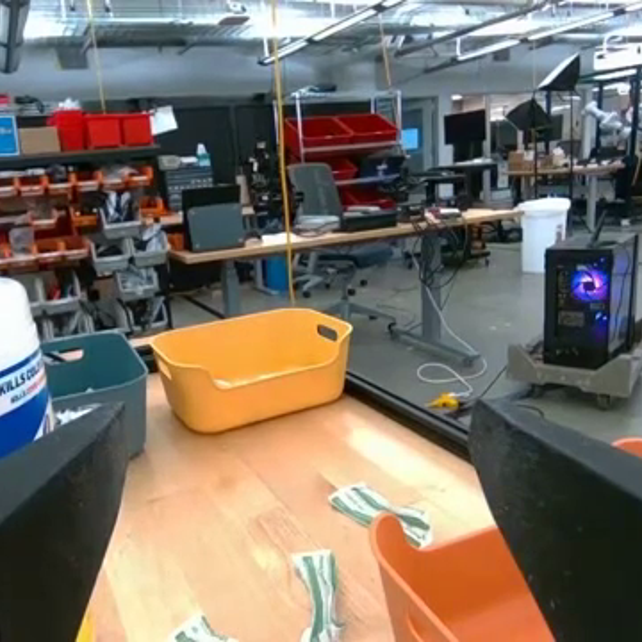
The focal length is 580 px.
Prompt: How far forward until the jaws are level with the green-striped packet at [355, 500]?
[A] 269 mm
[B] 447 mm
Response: A

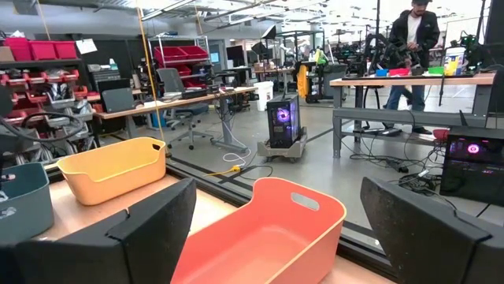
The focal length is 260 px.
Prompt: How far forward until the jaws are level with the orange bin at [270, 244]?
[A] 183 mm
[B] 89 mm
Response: A

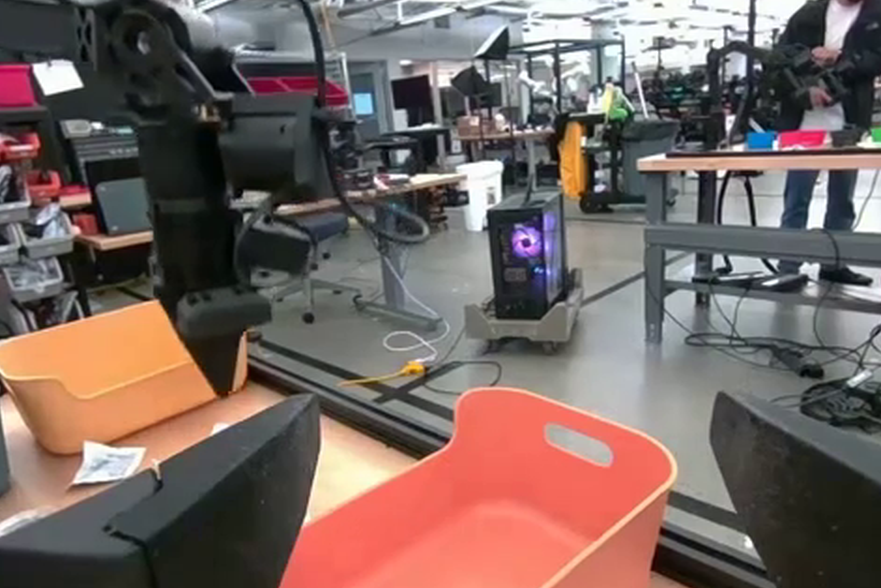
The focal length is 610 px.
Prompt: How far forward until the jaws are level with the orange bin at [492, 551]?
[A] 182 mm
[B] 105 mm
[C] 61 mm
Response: A

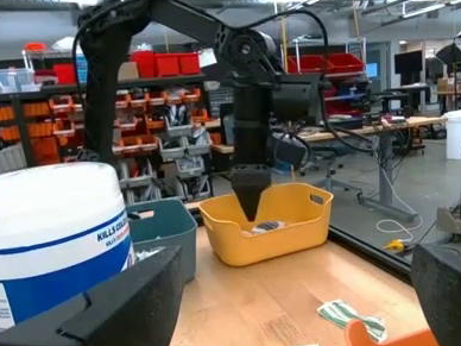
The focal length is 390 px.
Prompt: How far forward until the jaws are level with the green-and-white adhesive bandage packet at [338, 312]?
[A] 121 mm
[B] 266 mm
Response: B

